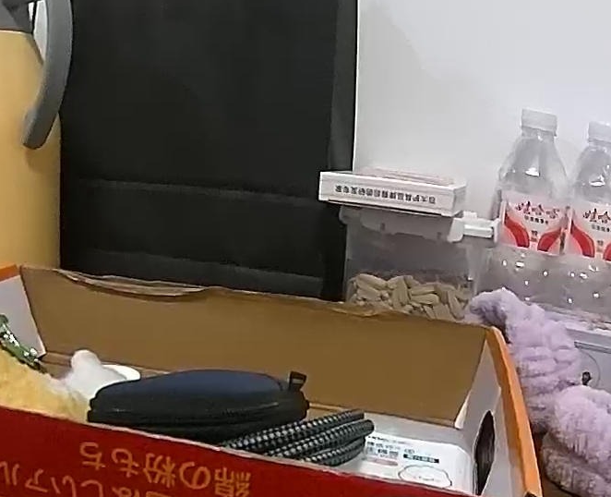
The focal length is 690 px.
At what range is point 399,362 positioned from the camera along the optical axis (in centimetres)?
41.1

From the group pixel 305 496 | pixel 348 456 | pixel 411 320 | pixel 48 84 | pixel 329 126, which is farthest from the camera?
pixel 329 126

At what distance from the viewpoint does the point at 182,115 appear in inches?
22.18

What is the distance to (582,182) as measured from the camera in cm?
57.4

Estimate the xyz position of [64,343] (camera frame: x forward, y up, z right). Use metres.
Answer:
(0.457, -0.063, -0.168)

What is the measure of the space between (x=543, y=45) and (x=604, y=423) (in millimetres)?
387

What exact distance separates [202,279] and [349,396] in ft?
0.641

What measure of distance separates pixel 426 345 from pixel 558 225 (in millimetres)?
226

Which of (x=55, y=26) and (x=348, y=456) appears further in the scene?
(x=55, y=26)

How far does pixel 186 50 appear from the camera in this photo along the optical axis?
0.558 metres

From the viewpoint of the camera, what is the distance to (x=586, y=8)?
577mm

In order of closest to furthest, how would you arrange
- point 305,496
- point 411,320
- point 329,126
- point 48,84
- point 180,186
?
point 305,496
point 411,320
point 48,84
point 329,126
point 180,186

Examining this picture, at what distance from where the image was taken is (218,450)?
197 millimetres

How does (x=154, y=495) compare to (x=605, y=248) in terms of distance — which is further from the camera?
(x=605, y=248)

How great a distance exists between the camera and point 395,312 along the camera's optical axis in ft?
1.342

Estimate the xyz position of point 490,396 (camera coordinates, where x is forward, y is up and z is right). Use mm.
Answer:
(329, -70, 93)

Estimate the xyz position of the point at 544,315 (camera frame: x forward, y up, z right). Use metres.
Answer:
(0.437, -0.037, 0.159)

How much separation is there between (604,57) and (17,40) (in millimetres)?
493

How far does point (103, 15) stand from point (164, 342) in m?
0.316

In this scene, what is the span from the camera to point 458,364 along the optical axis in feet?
1.326

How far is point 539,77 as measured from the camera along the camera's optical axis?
597 millimetres

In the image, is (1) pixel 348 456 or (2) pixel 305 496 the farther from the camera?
(1) pixel 348 456

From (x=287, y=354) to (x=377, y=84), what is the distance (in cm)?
31.1
